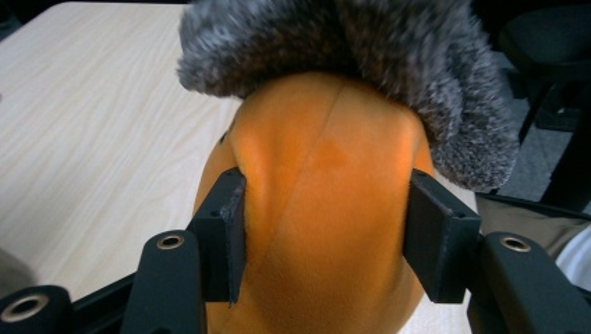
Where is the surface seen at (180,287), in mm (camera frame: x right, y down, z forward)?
(-20, 21, 54)

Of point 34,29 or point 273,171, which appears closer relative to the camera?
point 273,171

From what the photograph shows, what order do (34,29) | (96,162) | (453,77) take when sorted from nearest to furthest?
(453,77)
(96,162)
(34,29)

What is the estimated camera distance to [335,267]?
0.081m

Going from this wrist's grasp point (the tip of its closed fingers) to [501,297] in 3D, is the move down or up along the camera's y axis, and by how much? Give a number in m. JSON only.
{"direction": "down", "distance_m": 0.017}

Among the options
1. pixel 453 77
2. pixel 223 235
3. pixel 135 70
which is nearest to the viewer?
pixel 223 235

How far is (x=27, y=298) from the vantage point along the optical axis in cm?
5.3

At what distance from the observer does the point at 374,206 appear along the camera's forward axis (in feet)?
0.270

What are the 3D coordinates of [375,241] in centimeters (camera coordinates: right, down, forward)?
(2.2, 2.0, 8.2)

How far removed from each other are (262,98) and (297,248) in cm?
4.6

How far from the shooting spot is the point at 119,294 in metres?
0.064

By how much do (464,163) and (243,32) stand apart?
0.359 ft

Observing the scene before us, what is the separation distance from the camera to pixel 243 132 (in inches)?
3.62

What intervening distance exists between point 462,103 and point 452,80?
13 millimetres

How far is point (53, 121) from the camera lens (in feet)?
1.035

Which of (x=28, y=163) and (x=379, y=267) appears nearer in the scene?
(x=379, y=267)

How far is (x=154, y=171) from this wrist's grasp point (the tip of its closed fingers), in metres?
0.203

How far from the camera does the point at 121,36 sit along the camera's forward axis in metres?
0.414

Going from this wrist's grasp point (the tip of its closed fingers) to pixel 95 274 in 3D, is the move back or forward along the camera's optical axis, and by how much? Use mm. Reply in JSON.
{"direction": "forward", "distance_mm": 99}

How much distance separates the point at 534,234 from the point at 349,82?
0.340 m

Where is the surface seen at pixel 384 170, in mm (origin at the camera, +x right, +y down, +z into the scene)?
(24, 1, 83)

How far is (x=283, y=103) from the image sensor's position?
0.089m

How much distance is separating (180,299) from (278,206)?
0.036 m

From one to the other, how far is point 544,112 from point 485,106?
1363 millimetres

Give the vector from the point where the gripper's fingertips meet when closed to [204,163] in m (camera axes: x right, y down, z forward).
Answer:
(-0.090, -0.011, 0.154)

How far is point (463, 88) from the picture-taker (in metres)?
0.110
